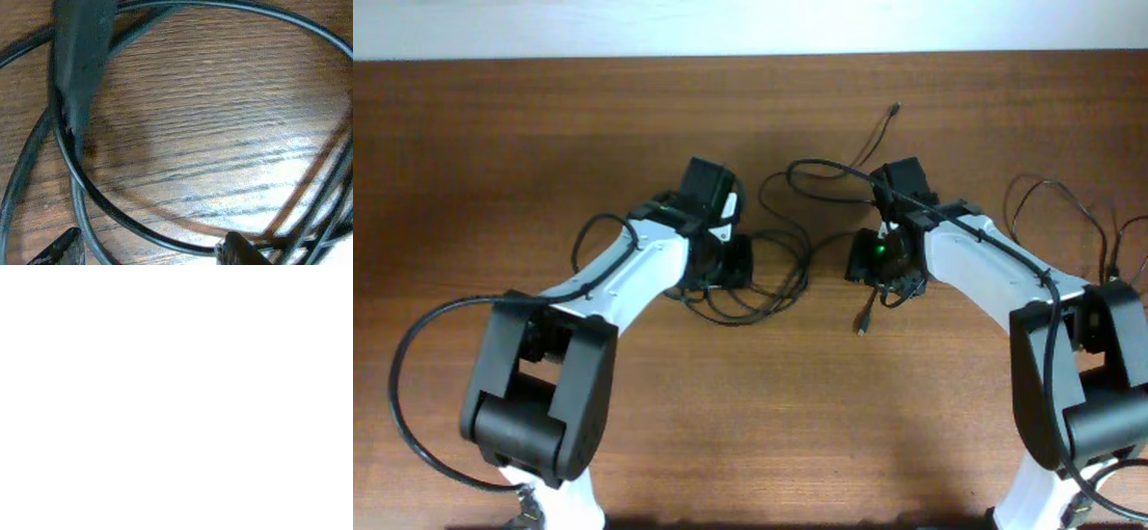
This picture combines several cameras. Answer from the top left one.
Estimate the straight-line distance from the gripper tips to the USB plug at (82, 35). Around 61 mm, I'd say.
